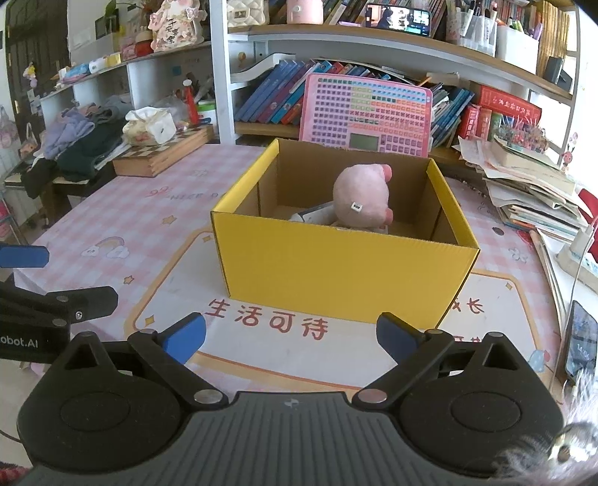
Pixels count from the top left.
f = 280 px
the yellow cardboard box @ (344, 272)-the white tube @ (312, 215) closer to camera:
yellow cardboard box
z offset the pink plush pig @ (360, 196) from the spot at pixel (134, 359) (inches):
9.3
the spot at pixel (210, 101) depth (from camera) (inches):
30.6
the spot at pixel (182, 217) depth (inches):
17.8
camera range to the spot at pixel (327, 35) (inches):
22.9
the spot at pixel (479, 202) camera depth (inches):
20.0
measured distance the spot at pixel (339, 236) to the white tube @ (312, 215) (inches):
6.7
